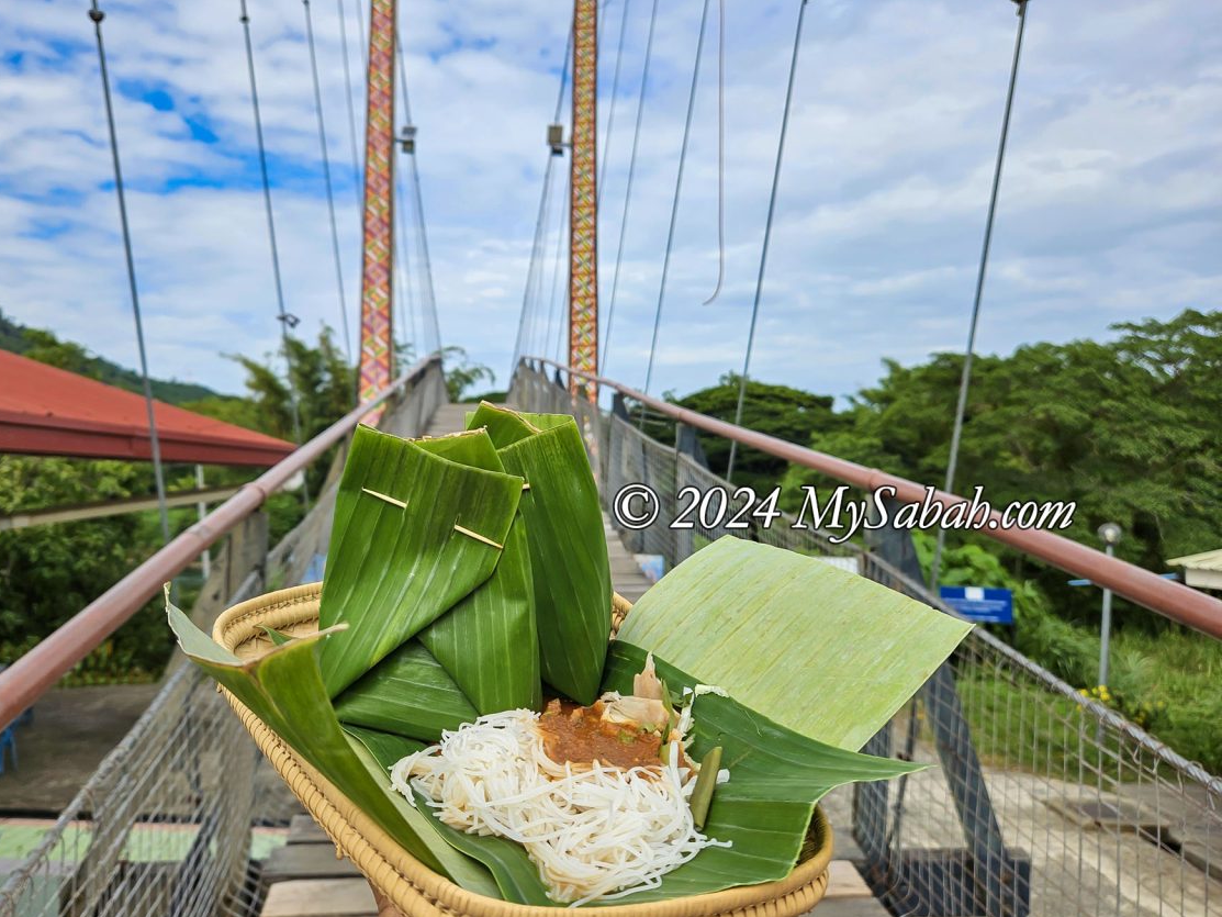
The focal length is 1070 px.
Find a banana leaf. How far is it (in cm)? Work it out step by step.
Position in the image: (733, 811)
Edge pixels: (429, 818), (919, 768)
Size in the image = sqrt((919 - 429)^2 + (818 - 768)^2) = 493 px
Physical size ≈ 23.9 cm
Depth = focal length * physical size / size in the image = 1070 * 23.9 / 493 = 51.9 cm
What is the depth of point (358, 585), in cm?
59.7
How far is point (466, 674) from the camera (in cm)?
58.9
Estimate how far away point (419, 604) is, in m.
0.591
